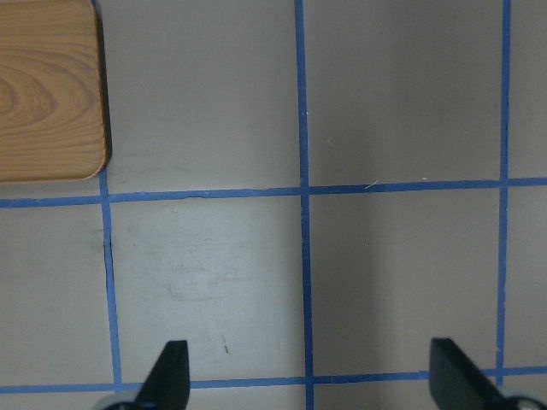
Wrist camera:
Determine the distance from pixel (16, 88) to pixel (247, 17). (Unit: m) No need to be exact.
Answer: roughly 0.28 m
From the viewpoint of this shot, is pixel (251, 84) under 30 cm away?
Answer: No
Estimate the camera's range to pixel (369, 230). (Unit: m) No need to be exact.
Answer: 0.48 m, roughly.
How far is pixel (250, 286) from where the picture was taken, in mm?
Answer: 488 mm.
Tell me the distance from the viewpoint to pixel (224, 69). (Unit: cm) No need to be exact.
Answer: Looks like 47 cm.
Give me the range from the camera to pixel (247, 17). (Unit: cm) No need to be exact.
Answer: 46 cm or so.
